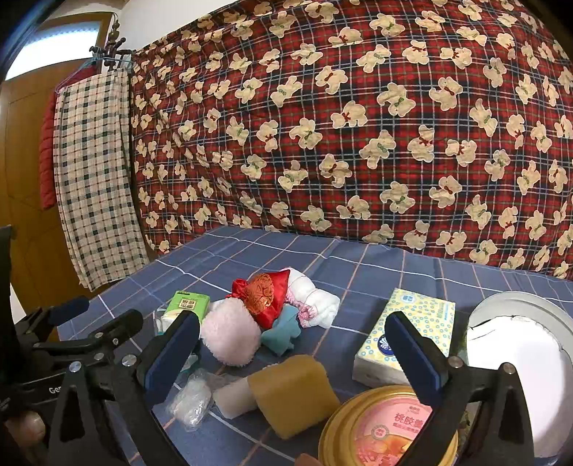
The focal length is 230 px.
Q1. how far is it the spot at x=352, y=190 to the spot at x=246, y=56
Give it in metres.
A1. About 0.462 metres, straight-line.

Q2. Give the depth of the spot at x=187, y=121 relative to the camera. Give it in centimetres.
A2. 59.7 centimetres from the camera.

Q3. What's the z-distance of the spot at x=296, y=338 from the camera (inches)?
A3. 10.6 inches.

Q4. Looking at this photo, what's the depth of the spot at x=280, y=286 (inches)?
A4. Looks like 11.2 inches.

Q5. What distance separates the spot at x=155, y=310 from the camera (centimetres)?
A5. Depth: 32.5 centimetres.

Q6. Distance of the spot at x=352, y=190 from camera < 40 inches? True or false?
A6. True.

